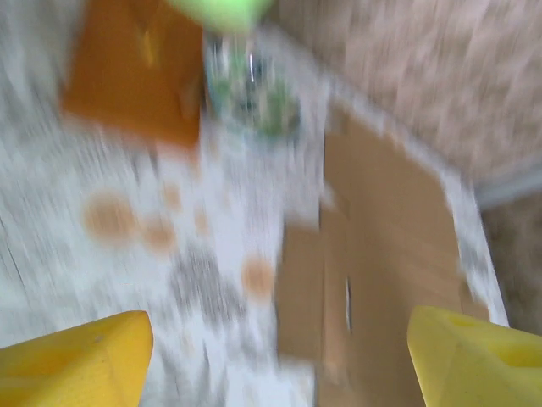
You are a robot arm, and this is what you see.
**Question:** On which side should I place a label so it sits over the cardboard at x=381, y=258, left or right?
**Answer:** right

**Question:** To move the cardboard at x=381, y=258 to the centre of the picture, should it be slid right or left?
**Answer:** left

